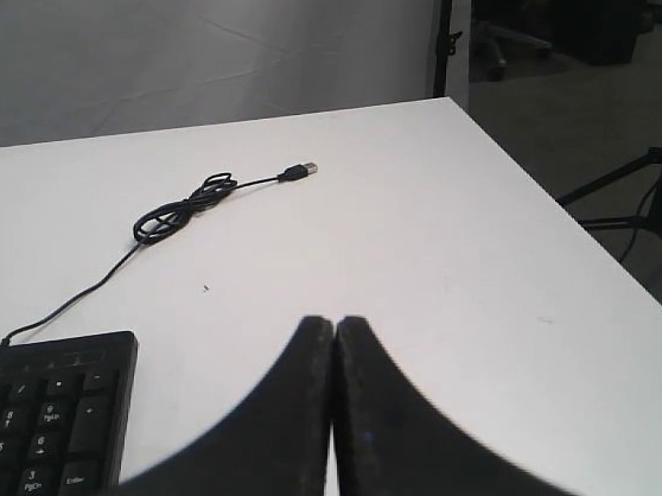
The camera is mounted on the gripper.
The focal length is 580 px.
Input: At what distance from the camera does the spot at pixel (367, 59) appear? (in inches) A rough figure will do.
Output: 41 in.
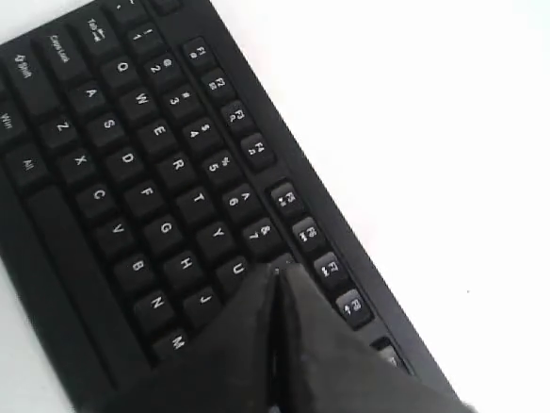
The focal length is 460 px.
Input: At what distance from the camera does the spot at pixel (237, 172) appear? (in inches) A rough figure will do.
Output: 9 in.
